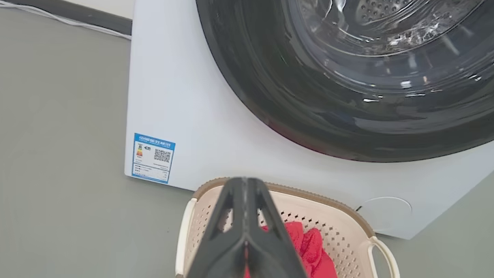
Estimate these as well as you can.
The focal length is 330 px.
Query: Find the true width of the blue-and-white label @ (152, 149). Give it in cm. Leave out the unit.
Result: 6.4
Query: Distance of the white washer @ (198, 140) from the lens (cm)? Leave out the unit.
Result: 53.4
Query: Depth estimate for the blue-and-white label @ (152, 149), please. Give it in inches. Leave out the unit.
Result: 21.7
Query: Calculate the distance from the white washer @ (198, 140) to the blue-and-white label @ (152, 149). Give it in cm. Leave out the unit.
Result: 8.2
